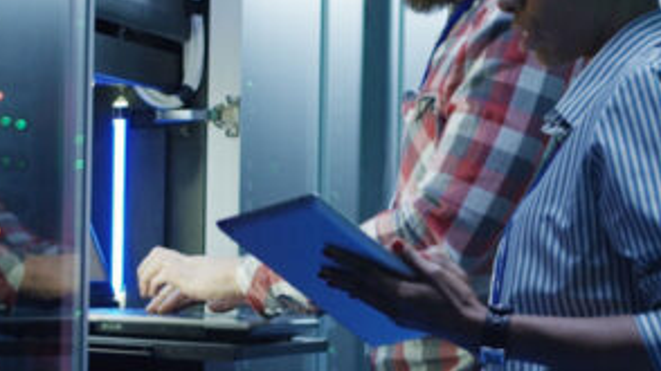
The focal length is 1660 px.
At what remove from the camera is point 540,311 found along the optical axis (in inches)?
61.4

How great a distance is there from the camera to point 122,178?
326 cm

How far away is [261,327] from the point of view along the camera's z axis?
255cm

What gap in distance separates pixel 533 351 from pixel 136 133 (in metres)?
1.97

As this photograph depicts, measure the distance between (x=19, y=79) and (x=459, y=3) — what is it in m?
0.57

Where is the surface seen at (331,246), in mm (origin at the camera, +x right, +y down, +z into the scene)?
(1, 59, 1614)

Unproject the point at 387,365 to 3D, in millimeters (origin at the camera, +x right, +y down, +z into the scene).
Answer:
(72, 225, 2096)

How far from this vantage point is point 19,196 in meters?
2.05

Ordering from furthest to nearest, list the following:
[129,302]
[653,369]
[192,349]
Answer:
[129,302], [192,349], [653,369]

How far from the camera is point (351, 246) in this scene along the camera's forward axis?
160cm

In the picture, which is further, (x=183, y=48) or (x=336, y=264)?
(x=183, y=48)

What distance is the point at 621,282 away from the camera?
1531 mm

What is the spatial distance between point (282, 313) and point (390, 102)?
49.2 inches

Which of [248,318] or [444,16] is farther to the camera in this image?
[444,16]

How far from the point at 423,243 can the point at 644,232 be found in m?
0.48

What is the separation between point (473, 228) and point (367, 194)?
6.02 ft

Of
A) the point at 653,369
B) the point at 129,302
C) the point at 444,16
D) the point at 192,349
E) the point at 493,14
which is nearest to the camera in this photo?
the point at 653,369

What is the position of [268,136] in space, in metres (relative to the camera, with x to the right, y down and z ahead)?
(-0.12, -0.10, 3.36)

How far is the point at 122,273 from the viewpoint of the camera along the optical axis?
3.21m

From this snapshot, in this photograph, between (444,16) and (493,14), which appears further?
(444,16)

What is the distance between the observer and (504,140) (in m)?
1.88

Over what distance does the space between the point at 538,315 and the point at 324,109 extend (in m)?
1.96

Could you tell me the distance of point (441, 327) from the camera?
1575 millimetres
